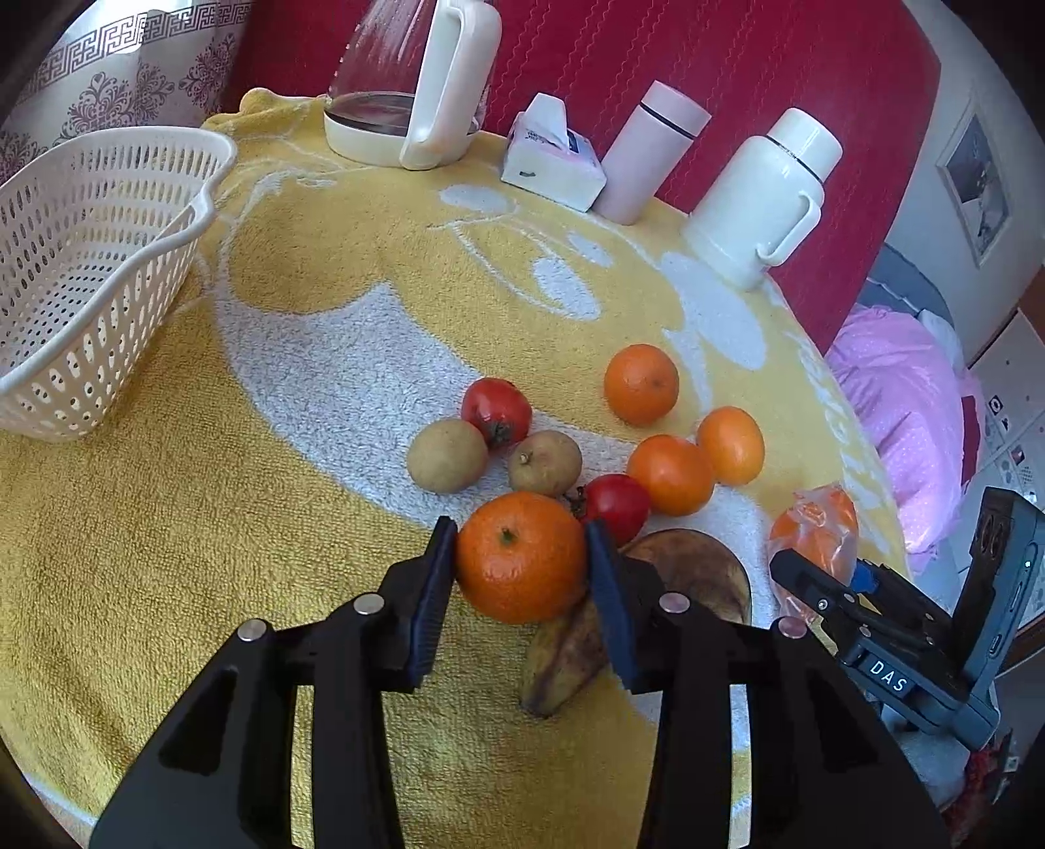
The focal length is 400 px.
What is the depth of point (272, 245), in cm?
17.1
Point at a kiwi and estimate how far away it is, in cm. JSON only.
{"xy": [448, 455], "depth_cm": 13.3}
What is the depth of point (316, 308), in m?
0.17
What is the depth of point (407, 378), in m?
0.17
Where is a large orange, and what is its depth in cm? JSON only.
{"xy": [520, 546], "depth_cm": 10.2}
